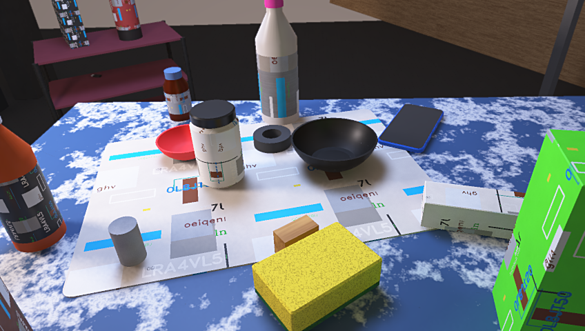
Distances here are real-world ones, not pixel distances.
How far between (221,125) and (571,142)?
14.94 inches

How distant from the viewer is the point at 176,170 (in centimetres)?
63.8

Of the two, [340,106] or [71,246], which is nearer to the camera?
[71,246]

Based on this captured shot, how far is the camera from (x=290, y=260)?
0.423 meters

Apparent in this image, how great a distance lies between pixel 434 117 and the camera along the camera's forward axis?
73.5 centimetres

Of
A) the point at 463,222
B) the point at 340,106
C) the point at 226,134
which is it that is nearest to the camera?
the point at 463,222

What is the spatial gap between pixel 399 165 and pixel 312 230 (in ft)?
0.729

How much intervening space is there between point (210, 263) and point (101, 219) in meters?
0.177

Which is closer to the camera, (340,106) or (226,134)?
(226,134)

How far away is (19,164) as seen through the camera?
0.454 metres

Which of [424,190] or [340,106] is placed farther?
[340,106]

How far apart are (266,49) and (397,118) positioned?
0.258m

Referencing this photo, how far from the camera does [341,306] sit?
414 millimetres

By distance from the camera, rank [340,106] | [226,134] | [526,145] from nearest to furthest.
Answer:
[226,134] < [526,145] < [340,106]

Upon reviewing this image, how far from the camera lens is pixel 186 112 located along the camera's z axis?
77.6 centimetres

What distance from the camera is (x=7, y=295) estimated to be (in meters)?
0.301

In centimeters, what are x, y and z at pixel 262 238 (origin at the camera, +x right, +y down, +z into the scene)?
(-3.6, 8.9, 50.7)

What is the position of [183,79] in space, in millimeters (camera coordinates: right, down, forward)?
(-198, -155, 756)

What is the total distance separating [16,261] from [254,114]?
0.448 metres

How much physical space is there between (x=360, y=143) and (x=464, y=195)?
193 millimetres

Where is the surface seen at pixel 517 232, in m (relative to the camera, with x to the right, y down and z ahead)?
(0.201, 0.059, 0.372)

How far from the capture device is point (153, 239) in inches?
20.18

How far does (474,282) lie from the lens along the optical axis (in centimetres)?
44.3
